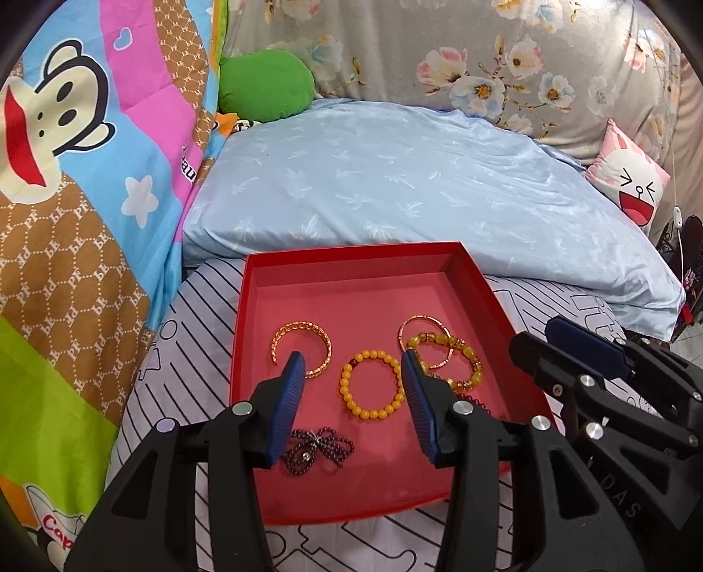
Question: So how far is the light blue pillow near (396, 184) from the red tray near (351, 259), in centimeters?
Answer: around 19 cm

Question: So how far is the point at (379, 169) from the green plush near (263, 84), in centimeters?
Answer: around 54 cm

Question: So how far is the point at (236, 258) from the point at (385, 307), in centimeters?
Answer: around 20 cm

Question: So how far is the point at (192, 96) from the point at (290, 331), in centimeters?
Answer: around 42 cm

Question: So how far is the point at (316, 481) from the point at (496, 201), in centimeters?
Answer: around 48 cm

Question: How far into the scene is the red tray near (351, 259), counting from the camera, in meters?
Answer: around 0.29 m

